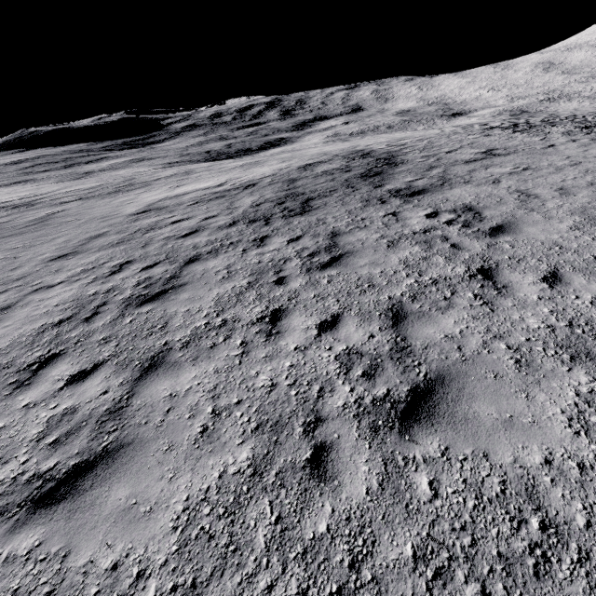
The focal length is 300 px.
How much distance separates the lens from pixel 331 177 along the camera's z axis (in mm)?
15094

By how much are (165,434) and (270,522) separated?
172 centimetres

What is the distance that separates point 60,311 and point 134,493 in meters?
5.48

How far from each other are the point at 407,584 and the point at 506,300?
14.3ft

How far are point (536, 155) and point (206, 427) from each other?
1727cm

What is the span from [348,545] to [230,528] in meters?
1.08

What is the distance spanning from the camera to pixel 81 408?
4246mm

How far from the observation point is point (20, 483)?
3.41m

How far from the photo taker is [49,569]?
2684 mm

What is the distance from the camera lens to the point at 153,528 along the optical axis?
2.85 m

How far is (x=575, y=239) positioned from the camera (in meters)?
6.41

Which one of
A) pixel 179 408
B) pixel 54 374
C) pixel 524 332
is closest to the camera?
pixel 179 408

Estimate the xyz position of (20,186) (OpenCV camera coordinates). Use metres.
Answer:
(-58.13, -23.35, 62.53)

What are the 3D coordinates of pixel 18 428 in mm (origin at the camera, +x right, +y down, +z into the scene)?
(-3841, 1796, 4090)

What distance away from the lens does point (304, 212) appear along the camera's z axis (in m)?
10.6

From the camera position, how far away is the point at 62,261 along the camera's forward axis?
9.62m

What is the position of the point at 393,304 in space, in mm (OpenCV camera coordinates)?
(1708, 108, 5332)

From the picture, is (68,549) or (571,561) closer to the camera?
(571,561)

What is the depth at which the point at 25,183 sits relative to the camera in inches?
2613

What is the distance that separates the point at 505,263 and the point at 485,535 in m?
5.13

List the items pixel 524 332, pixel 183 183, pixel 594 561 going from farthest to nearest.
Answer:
pixel 183 183, pixel 524 332, pixel 594 561

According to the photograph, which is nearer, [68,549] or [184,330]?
[68,549]

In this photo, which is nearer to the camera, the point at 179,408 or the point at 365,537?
the point at 365,537
